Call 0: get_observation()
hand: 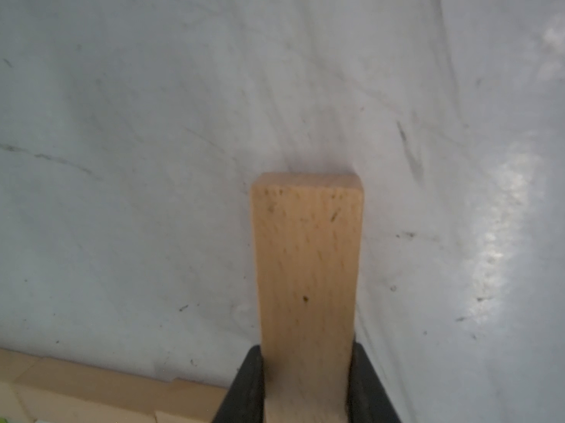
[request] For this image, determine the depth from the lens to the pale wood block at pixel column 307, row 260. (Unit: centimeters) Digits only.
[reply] 7.0
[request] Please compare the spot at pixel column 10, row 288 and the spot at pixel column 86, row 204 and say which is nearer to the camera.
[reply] spot at pixel column 86, row 204
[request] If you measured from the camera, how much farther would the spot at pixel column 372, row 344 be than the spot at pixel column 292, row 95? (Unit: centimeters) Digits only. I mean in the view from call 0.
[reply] 2.1
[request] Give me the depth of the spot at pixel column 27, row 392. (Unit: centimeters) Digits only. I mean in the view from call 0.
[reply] 13.2
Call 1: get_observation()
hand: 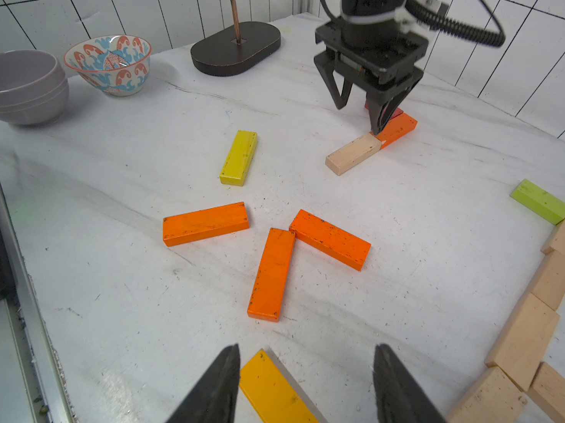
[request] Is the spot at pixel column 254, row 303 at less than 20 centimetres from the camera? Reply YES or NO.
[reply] NO
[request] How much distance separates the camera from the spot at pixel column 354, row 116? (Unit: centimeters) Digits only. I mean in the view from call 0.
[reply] 6.8
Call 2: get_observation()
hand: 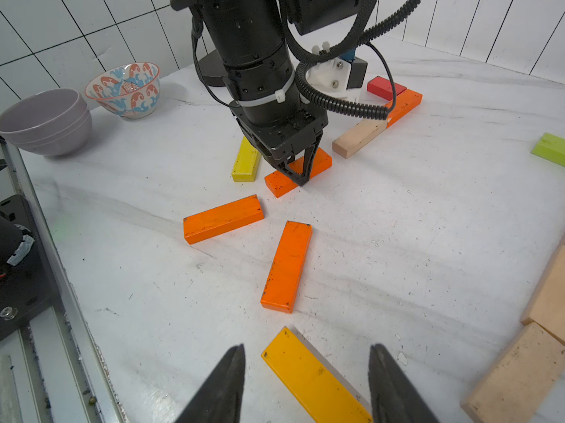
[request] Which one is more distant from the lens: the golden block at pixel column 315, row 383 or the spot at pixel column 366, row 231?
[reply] spot at pixel column 366, row 231
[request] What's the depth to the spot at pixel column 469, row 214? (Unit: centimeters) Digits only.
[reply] 27.2
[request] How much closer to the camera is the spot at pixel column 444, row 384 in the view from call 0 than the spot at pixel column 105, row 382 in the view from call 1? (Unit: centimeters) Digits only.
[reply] 13.5
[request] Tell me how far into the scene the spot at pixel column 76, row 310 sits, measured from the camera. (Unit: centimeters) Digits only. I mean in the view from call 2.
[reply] 28.1
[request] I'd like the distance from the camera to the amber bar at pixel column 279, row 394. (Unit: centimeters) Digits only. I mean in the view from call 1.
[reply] 20.1
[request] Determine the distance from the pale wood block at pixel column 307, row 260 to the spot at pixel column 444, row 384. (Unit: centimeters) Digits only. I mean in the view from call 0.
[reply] 7.2
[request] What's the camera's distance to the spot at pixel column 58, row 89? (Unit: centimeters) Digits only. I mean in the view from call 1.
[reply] 38.9
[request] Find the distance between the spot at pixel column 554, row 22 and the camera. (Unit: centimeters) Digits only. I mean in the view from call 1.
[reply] 36.5
